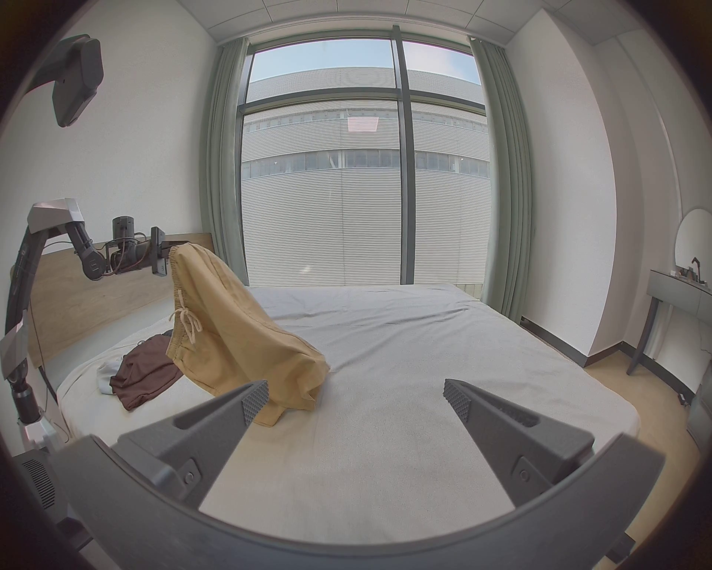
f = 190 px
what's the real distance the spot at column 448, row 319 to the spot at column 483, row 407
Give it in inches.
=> I get 34.8in.
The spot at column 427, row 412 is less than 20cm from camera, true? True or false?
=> False.
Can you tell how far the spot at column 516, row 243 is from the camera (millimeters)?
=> Maybe 1268mm.
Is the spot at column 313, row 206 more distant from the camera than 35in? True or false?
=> True.
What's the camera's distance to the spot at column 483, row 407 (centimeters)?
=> That's 6.2cm.
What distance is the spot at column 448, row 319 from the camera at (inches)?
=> Around 33.4in.
